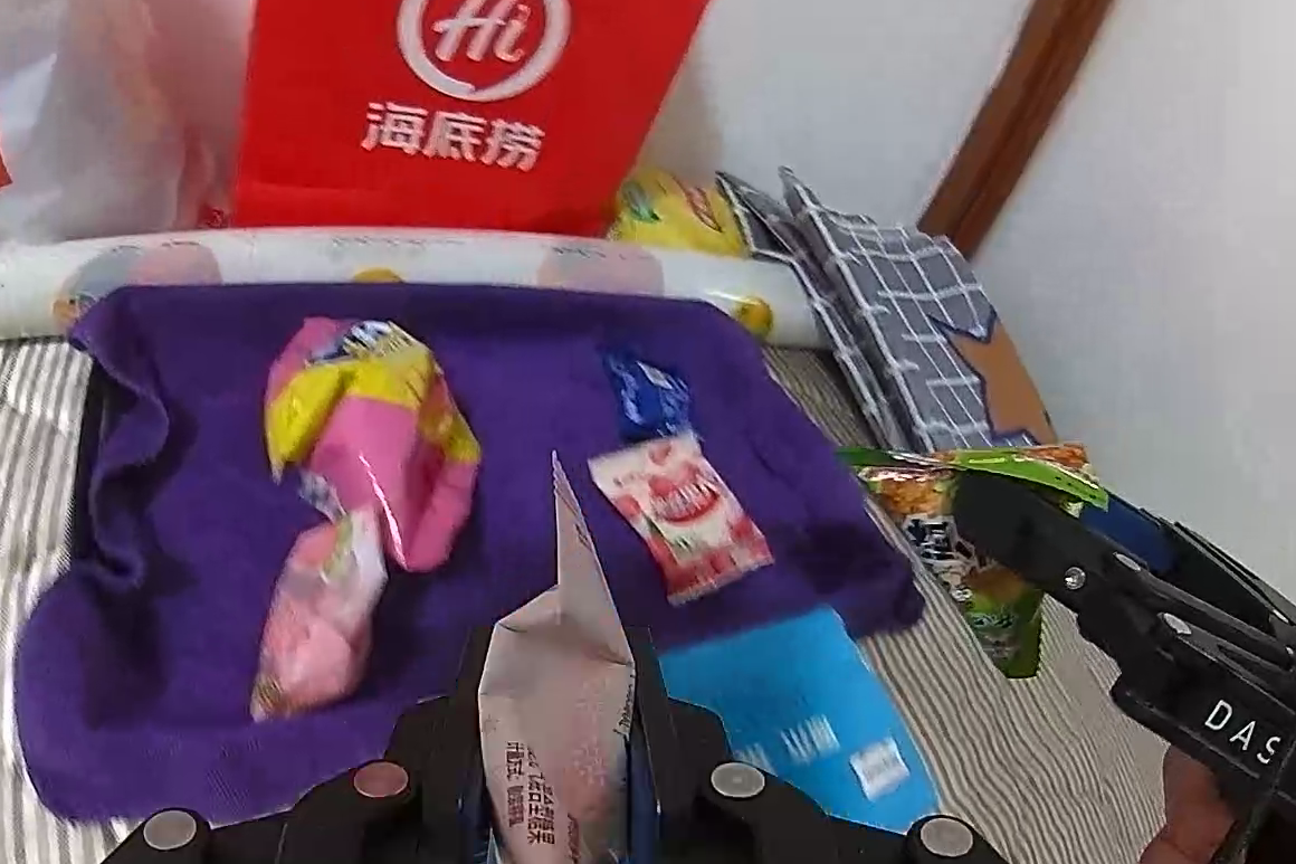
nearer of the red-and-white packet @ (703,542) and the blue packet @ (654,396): the red-and-white packet
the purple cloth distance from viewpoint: 183 millimetres
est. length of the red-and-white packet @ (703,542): 74 millimetres
